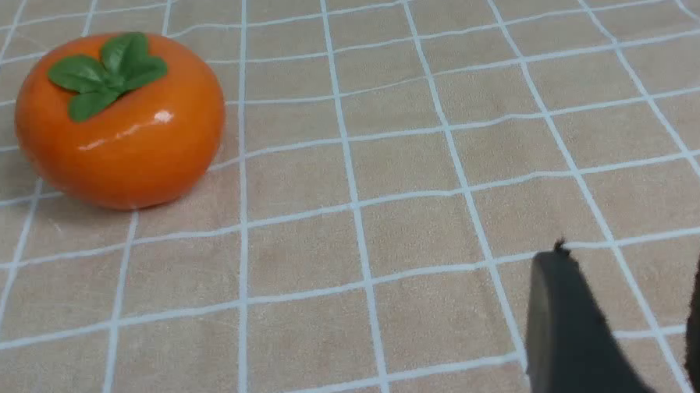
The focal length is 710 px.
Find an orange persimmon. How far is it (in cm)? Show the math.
Pixel: (121, 97)
Endpoints: (15, 121), (223, 121)
Span in pixels = 223 − 15 = 208 px
Actual span ≈ 8.3 cm
Depth = focal length × actual span / span in pixels = 710 × 8.3 / 208 = 28.3 cm
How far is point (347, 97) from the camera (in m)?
0.35
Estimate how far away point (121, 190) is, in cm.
28.3
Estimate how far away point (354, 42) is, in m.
0.39
